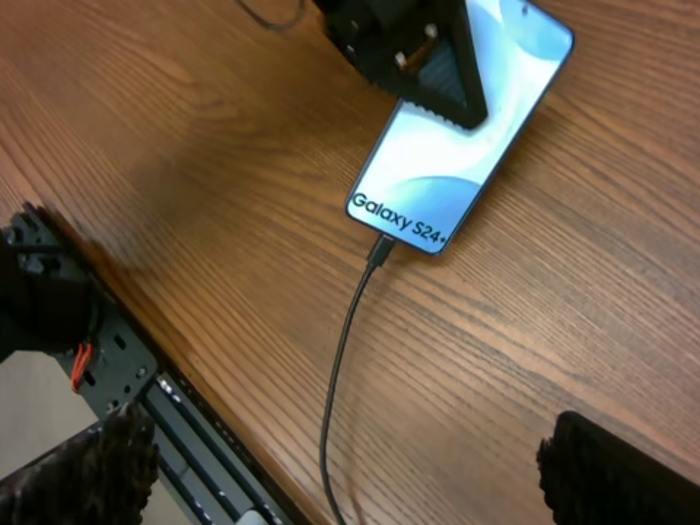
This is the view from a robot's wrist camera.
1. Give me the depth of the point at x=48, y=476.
6.6 cm
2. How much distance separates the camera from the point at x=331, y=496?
33.9 cm
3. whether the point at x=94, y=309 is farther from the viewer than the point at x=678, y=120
yes
